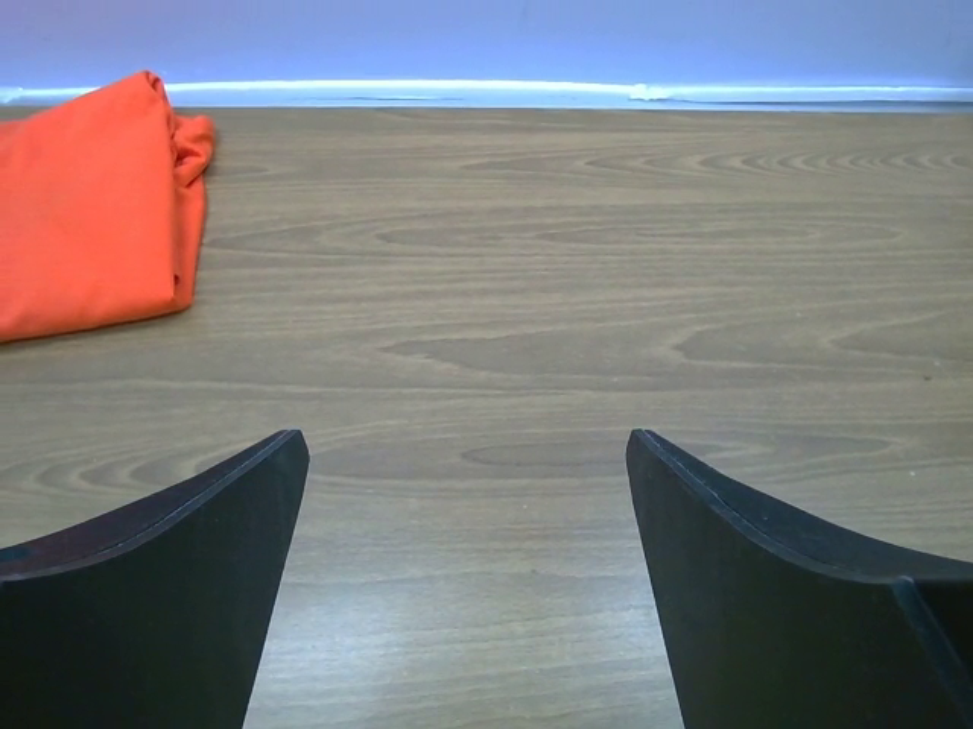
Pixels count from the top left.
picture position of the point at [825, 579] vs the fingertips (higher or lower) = lower
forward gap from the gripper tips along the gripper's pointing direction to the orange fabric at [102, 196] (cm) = 26.0
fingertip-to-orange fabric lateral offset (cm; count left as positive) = 25.2
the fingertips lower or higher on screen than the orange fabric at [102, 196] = lower
